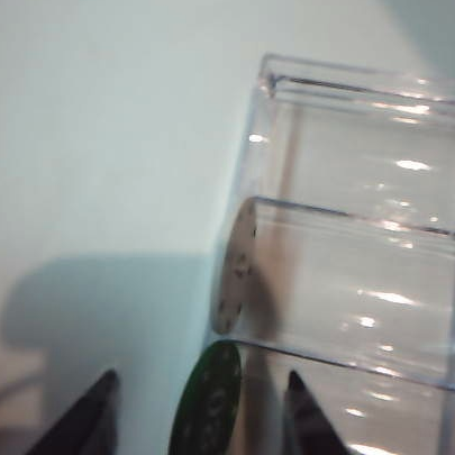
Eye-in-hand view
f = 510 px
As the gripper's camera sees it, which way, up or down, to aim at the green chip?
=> down
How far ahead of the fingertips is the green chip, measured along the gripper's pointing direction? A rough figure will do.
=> around 19 millimetres
